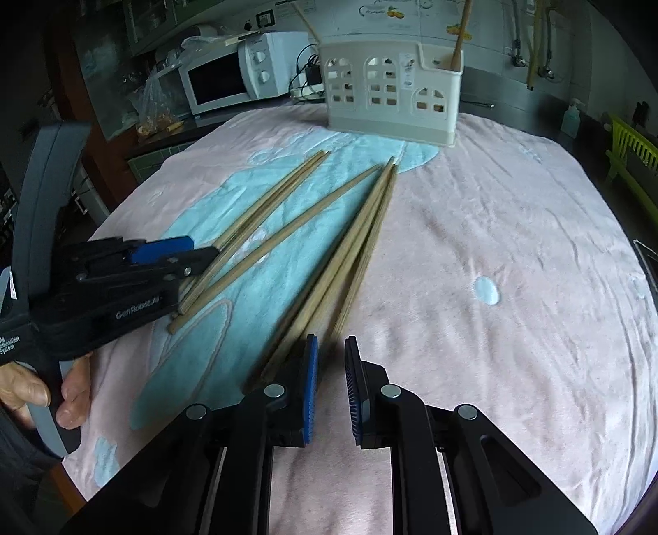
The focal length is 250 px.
Out of the surface at (x=275, y=303) and the surface at (x=410, y=346), closest to the camera is the surface at (x=410, y=346).
The surface at (x=209, y=327) is at a depth of 5.9 in.
The vector from the surface at (x=434, y=344) to the surface at (x=237, y=151) has a length of 14.3 in.
From where the picture was taken, the surface at (x=237, y=151) is about 13.0 in away.
